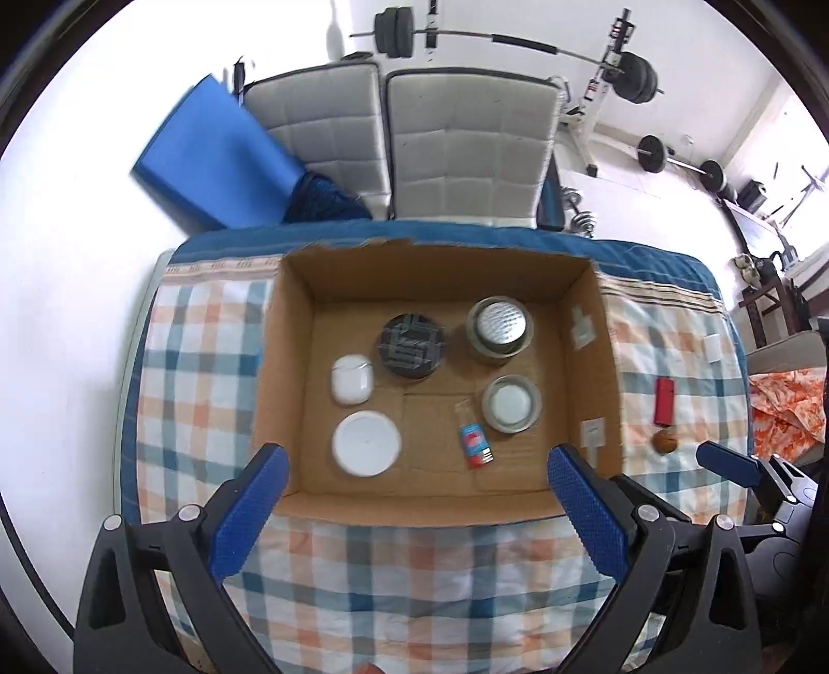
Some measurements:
relative to the open cardboard box at 590,373, is the white earbud case at 352,378 left or right in the picture?
Answer: left
Reply with right or left: which side of the black round tin at 412,344 is the open cardboard box at 590,373 on in the image?
Answer: right
If the robot picked up the open cardboard box at 590,373, which horizontal direction would it need to carry it to reach the white-lidded jar?
Answer: left
Does the black round tin at 412,344 measure narrower than 14 cm? Return a boolean.
Answer: true
In the camera view, which way is the small red-blue packet from the red lighter: left or right?
Answer: left
